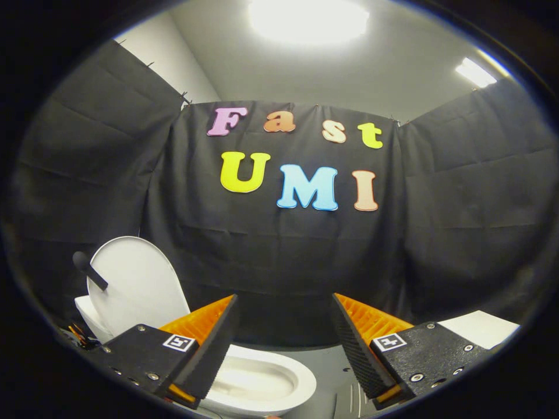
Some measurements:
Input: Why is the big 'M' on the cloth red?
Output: It's blue, not red.
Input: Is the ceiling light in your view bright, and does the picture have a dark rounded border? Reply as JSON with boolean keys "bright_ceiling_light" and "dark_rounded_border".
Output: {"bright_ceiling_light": true, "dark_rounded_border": true}
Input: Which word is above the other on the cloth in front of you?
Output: The word 'Fast' is above the word 'UMI'.
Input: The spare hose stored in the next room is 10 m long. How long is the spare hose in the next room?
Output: The spare hose is 10 m long.
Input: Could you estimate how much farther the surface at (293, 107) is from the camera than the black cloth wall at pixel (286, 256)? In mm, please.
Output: 332 mm
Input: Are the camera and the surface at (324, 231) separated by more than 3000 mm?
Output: No
